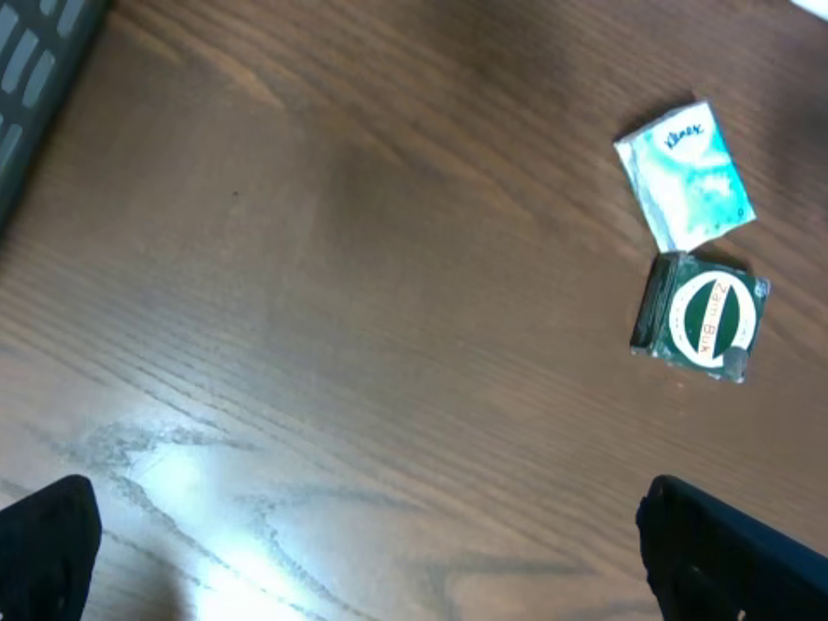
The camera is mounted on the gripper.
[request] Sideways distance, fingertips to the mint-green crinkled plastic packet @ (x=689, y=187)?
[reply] right by 0.193 meters
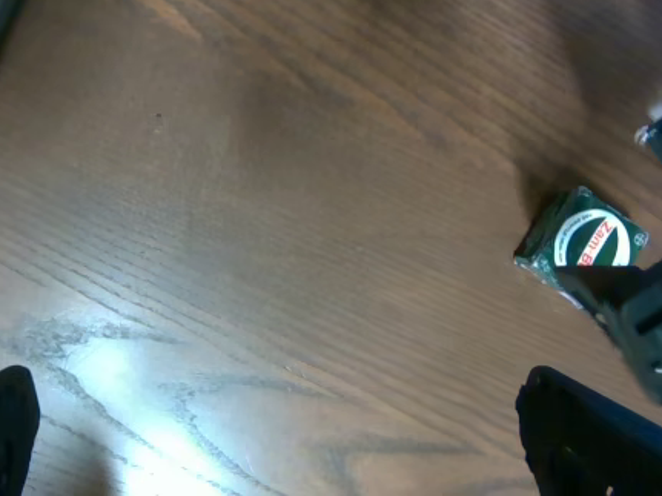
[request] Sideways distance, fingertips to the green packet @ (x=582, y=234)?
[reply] right by 0.203 meters
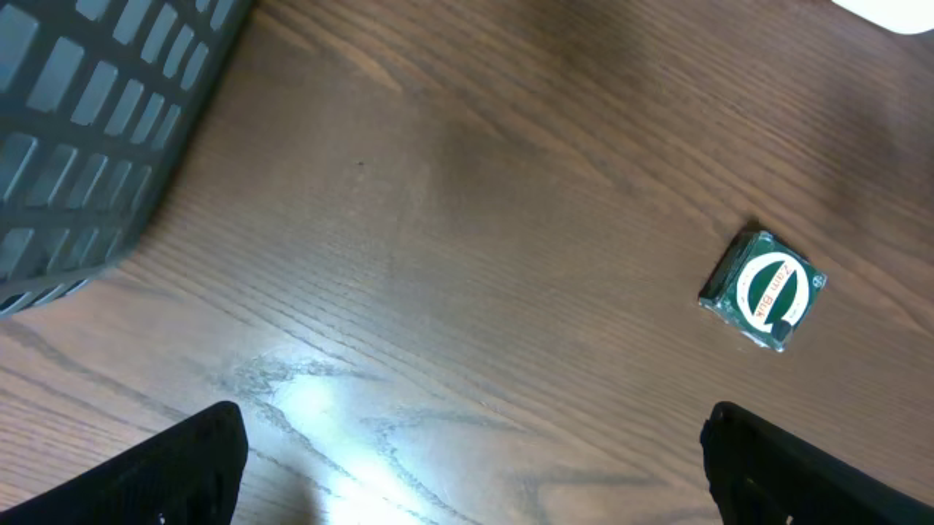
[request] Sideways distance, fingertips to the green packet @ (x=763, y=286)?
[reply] right by 0.204 meters
